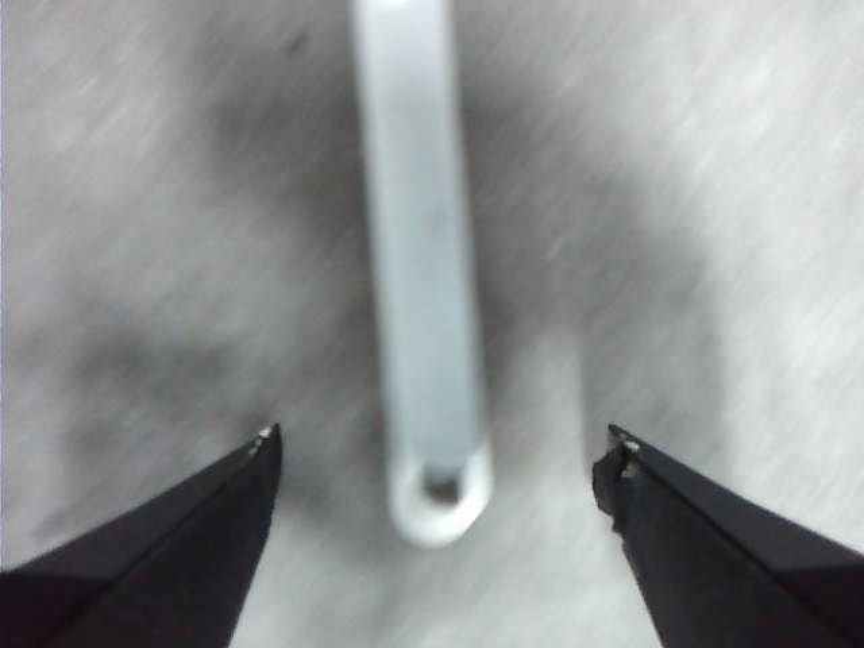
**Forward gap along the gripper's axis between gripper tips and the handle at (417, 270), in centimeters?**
Roughly 2.4cm

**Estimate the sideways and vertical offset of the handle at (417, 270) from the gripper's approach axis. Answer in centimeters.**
Left 0.6cm, then up 3.3cm

